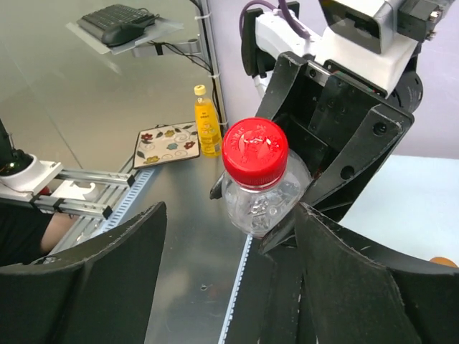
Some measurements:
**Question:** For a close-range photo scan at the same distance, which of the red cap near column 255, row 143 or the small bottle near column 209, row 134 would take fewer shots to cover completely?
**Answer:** the red cap

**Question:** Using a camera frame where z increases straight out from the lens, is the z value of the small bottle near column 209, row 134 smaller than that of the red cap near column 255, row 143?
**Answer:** no

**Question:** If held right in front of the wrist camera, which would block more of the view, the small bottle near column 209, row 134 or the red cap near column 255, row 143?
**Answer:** the small bottle

